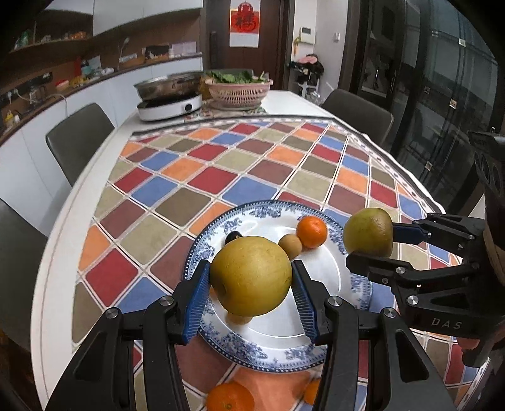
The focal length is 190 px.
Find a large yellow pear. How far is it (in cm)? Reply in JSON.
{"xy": [249, 274], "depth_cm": 8.7}
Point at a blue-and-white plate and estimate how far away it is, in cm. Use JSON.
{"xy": [272, 343], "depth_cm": 15.4}
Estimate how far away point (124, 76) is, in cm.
109.7
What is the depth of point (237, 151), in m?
0.400
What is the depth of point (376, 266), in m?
0.110
